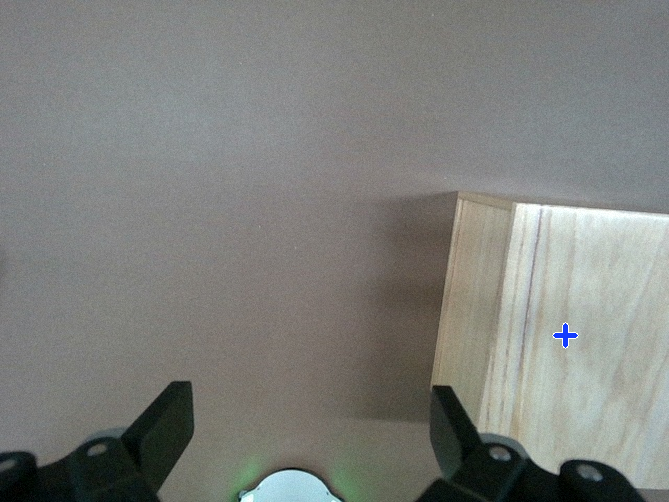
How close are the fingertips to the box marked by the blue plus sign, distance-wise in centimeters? About 40.6 centimetres.
